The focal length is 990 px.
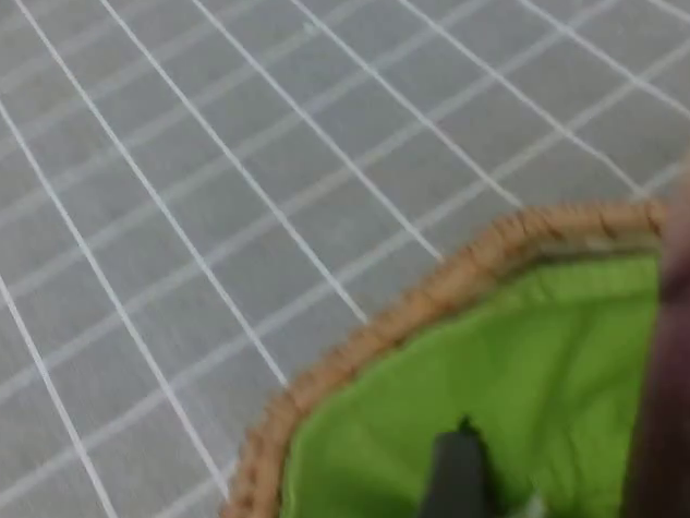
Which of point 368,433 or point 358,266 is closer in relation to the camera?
point 368,433

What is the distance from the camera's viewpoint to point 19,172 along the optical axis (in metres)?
0.563

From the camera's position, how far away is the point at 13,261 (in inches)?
20.46

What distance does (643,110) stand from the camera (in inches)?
18.04

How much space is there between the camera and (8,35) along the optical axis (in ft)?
2.162

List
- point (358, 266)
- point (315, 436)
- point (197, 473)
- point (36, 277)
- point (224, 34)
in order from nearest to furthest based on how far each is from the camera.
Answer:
point (315, 436) → point (197, 473) → point (358, 266) → point (36, 277) → point (224, 34)

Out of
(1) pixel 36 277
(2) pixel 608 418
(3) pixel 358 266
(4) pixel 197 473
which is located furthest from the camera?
(1) pixel 36 277

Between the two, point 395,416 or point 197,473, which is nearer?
point 395,416

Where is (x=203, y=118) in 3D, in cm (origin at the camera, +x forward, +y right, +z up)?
(54.8, -7.8, 7.8)

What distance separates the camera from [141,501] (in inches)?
15.93

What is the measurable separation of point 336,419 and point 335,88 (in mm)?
317

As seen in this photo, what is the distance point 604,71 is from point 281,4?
0.679 feet

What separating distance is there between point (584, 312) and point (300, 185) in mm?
259

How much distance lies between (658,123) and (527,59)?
83 mm

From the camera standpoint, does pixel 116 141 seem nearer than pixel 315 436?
No

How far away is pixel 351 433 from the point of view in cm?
24.6

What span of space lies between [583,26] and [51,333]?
307 millimetres

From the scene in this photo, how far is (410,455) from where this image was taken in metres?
0.254

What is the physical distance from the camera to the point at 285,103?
1.758 feet

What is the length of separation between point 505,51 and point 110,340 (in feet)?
0.806

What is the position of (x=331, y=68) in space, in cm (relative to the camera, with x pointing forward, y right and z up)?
(54.3, -0.7, 10.5)

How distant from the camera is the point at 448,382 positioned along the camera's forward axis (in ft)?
0.844

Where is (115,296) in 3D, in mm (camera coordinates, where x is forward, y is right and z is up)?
(484, -112, -18)
